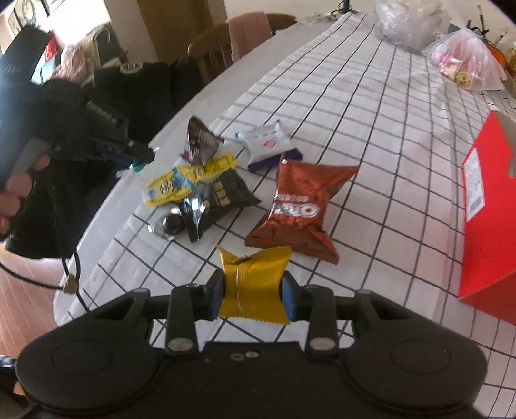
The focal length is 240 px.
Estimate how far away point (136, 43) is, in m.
1.394
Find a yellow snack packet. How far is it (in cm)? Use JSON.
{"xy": [173, 187], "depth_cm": 27.1}
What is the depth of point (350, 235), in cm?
22.4
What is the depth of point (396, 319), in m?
0.061
